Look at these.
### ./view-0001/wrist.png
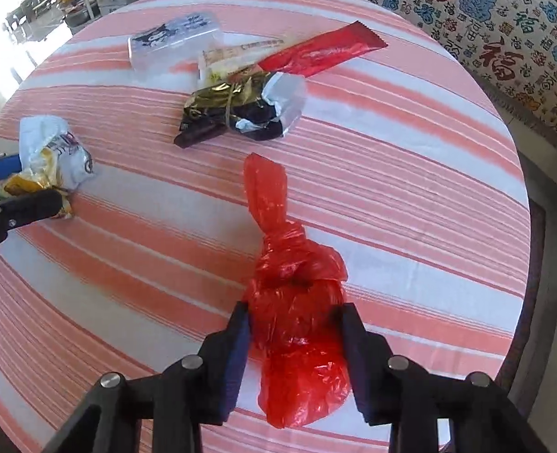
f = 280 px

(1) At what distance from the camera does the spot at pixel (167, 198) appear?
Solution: 17.7 centimeters
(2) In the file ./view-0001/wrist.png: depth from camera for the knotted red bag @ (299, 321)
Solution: 11.0 centimeters
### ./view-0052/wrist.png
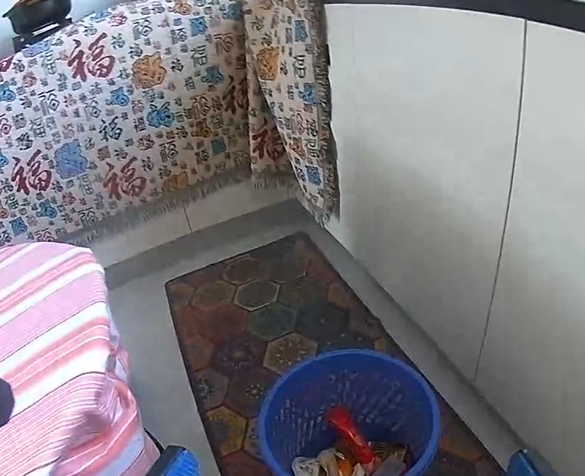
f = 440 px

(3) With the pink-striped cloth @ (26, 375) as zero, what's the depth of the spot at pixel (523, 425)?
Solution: 19.3 centimeters
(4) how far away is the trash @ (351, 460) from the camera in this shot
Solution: 67.9 centimeters
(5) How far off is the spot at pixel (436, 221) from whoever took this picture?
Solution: 71.6 centimeters
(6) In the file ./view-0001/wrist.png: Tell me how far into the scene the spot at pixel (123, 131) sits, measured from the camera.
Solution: 20.3 centimeters
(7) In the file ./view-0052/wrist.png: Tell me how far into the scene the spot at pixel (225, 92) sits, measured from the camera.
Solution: 117.3 centimeters
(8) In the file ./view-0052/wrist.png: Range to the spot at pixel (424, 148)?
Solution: 68.4 centimeters
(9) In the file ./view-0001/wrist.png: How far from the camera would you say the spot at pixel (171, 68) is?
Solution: 23.3 centimeters
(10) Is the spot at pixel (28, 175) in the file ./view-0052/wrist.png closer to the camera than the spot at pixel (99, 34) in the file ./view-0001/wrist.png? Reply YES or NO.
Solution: NO
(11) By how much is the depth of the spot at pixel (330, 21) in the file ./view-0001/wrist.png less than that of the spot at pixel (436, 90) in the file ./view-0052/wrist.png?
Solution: 33.4 centimeters
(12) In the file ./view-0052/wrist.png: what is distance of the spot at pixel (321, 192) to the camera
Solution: 108.8 centimeters
